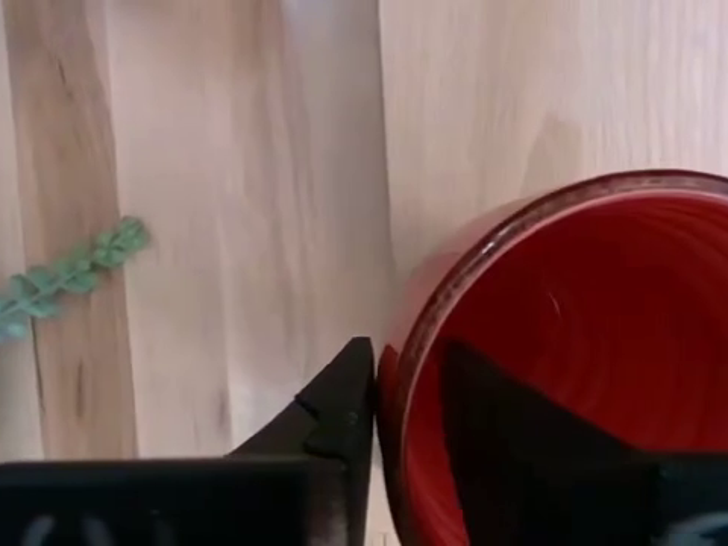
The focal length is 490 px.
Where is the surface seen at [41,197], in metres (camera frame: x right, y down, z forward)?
(-0.145, -0.034, 0.218)

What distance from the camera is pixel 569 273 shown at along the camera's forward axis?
13.9 cm

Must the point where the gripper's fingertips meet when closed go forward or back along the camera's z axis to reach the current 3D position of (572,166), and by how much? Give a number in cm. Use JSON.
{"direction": "forward", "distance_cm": 7.2}

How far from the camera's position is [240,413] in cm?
22.6

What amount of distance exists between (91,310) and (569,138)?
0.214 m

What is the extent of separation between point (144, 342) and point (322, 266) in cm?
8.8

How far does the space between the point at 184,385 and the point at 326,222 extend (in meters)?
0.100

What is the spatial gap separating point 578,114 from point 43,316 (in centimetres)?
23.7

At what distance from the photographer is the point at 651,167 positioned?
0.185m

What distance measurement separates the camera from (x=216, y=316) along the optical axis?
22.4cm

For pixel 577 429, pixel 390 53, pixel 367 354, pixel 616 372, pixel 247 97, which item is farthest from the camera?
pixel 247 97

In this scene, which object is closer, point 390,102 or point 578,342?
point 578,342

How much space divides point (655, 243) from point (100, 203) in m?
0.215

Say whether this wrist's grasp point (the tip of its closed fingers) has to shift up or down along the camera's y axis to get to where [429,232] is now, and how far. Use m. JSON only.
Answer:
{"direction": "up", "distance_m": 0.033}

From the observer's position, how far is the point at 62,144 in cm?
21.8

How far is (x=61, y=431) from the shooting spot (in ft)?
0.734

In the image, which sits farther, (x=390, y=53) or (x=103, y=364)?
(x=103, y=364)

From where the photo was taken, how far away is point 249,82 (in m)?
0.219

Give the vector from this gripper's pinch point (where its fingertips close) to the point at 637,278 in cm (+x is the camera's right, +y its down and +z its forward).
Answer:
(6.0, -1.7, 1.6)

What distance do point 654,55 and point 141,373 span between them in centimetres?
24.7

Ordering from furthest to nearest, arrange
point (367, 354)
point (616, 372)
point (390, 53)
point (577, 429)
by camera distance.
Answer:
point (390, 53), point (616, 372), point (367, 354), point (577, 429)

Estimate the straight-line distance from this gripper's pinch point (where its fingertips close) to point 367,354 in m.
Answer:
0.018

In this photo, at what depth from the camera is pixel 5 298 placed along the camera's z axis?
8.42 inches

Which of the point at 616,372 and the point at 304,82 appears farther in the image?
the point at 304,82

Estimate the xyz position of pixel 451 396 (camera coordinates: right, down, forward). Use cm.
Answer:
(1.6, 2.3, 9.2)

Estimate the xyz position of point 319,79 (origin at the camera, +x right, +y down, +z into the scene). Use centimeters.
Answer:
(-2.0, -8.7, 22.0)

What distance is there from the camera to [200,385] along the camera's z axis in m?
0.225
